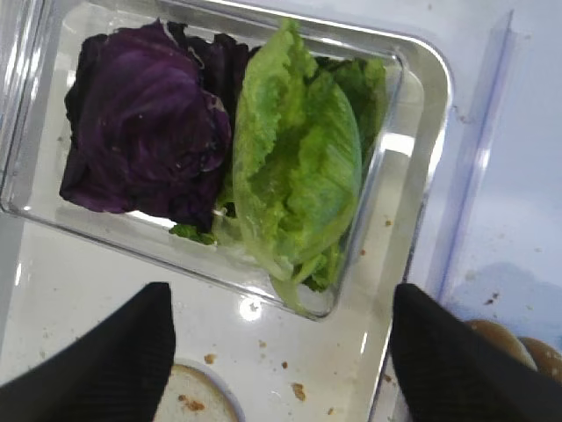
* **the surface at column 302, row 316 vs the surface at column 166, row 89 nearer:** surface at column 166, row 89
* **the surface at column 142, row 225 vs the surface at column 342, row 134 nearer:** surface at column 342, row 134
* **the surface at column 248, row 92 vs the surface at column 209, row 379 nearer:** surface at column 248, row 92
